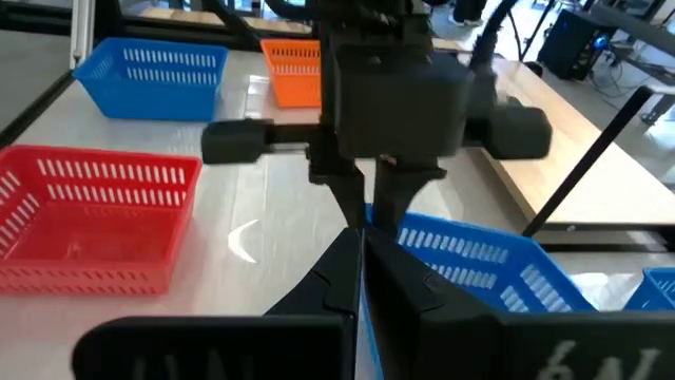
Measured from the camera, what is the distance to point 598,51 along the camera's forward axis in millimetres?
2928

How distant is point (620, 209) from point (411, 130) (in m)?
0.339

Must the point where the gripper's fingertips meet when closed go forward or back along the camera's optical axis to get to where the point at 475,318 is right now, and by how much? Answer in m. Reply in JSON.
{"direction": "back", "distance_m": 0.067}

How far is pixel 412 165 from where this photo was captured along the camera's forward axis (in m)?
0.187

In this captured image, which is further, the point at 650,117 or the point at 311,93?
the point at 650,117

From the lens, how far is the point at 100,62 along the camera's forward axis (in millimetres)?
416

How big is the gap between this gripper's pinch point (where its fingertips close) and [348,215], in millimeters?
91

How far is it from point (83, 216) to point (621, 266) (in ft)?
1.705

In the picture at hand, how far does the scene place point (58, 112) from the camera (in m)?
0.406

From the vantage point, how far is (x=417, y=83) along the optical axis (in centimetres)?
12.3

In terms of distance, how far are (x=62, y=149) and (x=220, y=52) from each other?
259 millimetres

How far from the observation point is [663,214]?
34.7 cm

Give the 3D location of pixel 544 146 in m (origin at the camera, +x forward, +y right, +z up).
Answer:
(0.175, 0.108, 0.023)

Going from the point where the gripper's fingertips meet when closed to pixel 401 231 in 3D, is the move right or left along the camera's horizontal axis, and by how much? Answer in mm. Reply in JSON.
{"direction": "right", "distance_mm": 39}

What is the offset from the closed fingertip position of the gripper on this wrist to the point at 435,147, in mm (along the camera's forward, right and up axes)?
(24, 28, 36)

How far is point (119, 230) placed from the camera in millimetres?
294

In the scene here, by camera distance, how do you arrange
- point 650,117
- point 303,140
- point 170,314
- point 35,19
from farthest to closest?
point 650,117 → point 35,19 → point 170,314 → point 303,140

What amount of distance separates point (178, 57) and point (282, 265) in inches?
13.80

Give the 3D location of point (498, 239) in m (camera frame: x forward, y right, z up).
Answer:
(0.265, 0.127, -0.037)

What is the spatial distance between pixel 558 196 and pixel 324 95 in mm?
234

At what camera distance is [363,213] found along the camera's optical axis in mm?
200

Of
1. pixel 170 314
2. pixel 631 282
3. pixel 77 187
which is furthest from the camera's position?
pixel 631 282

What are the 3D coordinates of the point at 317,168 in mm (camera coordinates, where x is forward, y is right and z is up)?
(185, -9, 12)

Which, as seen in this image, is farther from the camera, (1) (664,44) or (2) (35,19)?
(1) (664,44)

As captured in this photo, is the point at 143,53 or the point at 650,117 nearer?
the point at 143,53

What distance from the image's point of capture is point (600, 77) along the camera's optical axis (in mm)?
3147

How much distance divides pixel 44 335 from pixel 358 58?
0.890 feet
